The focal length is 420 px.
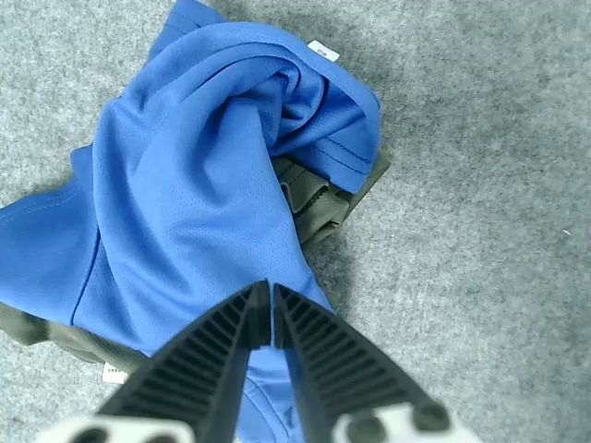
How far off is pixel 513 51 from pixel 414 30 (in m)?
0.052

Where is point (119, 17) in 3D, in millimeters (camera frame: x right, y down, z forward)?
(-100, -116, 238)

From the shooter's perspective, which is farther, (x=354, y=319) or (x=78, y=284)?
(x=354, y=319)

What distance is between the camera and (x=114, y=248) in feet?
0.589

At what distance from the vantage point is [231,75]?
172mm

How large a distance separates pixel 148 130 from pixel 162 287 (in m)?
0.067

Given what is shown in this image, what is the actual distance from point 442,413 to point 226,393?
4.4 centimetres

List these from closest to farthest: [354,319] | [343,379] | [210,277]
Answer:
[343,379], [210,277], [354,319]

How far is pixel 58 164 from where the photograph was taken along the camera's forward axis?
0.832ft

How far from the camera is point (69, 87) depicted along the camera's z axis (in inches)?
9.66

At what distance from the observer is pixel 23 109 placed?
0.250 m

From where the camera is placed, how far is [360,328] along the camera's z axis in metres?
0.248

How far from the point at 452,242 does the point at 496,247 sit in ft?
0.077

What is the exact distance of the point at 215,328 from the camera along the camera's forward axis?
0.347 feet

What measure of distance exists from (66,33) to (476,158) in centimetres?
24.4

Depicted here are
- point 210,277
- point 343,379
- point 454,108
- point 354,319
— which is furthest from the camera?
point 354,319

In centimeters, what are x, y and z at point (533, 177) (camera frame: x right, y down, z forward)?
(12.9, -2.4, 22.6)

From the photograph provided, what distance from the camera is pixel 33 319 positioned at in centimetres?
22.3

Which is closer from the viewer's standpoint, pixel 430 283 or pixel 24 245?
pixel 24 245

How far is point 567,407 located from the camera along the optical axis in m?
0.241

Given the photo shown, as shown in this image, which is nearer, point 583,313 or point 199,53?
point 199,53

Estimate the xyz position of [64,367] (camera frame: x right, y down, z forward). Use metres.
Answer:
(-0.150, 0.095, 0.273)
